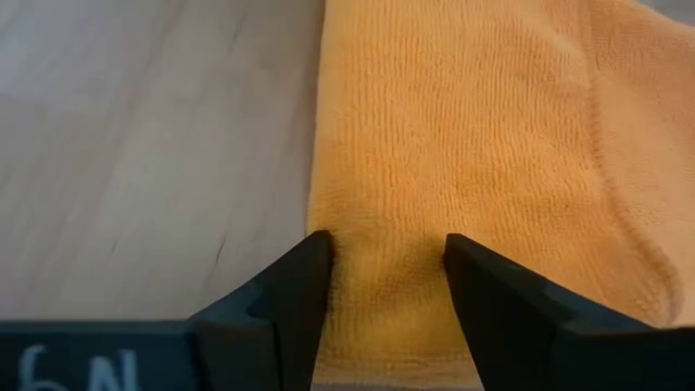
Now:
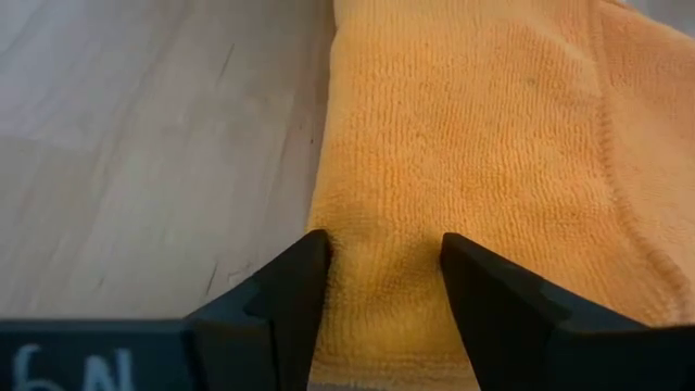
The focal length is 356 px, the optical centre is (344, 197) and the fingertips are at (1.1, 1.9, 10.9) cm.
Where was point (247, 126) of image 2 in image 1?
[257, 99]
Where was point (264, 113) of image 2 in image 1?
[274, 87]
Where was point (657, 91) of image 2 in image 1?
[642, 75]
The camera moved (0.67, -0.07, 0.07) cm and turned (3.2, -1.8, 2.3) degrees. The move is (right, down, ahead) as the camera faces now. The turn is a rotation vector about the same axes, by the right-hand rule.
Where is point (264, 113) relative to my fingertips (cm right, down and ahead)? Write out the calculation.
In image 1: (274, 87)
Lens distortion: small
Without the rotation = (274, 87) rotated by (-3.2, 1.8, -2.3) degrees = (283, 112)
Disparity in x = 283 - 264 = 19 px
Pixels from centre = 283 - 344 = -61 px
Depth = (focal length * move right - pixels from centre * move ahead) / disparity = (356 * 0.67 - (-61) * 0.07) / 19 = (238.52 - (-4.27)) / 19 = 242.79 / 19 = 12.8 cm
Right of the camera = (x - centre x) * depth / focal length = (264 - 344) * 12.8 / 356 = -2.9 cm
Down from the camera = (y - centre y) * depth / focal length = (113 - 197) * 12.8 / 356 = -3.0 cm
From the fingertips = (right, down, depth) - fingertips = (-2.9, -3.0, 12.8) - (1.1, 1.9, 10.9) = (-4.0, -4.9, 1.9) cm
Would the fingertips close on that exact spot? no
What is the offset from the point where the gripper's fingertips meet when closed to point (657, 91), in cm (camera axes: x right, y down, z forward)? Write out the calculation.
In image 1: (642, 75)
Lens distortion: small
Without the rotation = (642, 75) rotated by (-3.2, 1.8, -2.3) degrees = (651, 82)
Disparity in y = 82 - 91 = -9 px, too small to triangulate
Depth: about 16.6 cm
Right of the camera: about 14.8 cm
Down from the camera: about -5.0 cm
From the fingertips = (right, down, depth) - fingertips = (14.8, -5.0, 16.6) - (1.1, 1.9, 10.9) = (13.7, -6.9, 5.7) cm
Would the fingertips close on that exact spot? no
